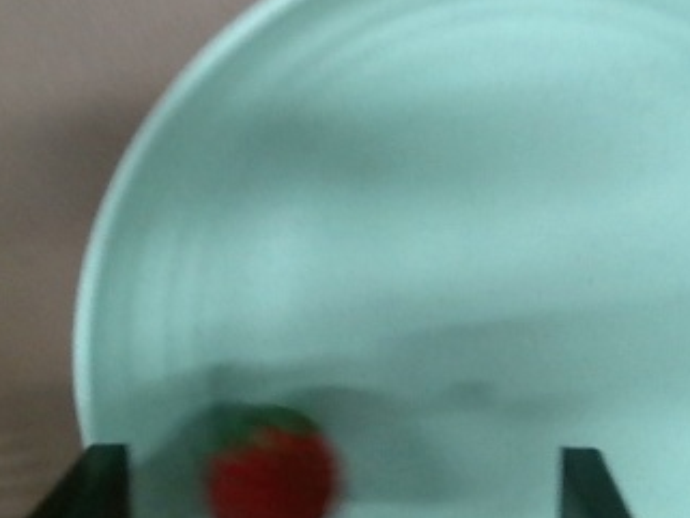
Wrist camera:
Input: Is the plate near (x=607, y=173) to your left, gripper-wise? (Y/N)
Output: N.
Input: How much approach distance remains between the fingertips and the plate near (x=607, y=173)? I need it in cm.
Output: 3.1 centimetres.
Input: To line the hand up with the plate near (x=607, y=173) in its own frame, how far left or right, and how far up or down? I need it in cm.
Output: 5.8 centimetres to the right / 5.7 centimetres up.
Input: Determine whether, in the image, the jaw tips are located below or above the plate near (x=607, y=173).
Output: Below.
